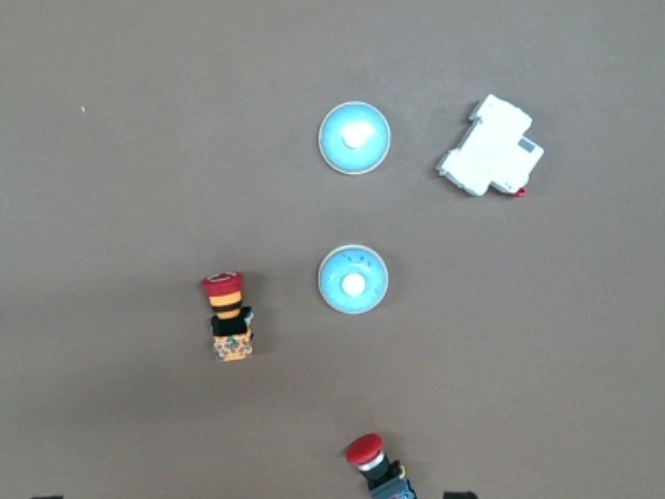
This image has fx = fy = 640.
I'm curious how wide the white plastic block is. [centimeters] 6.3 centimeters.
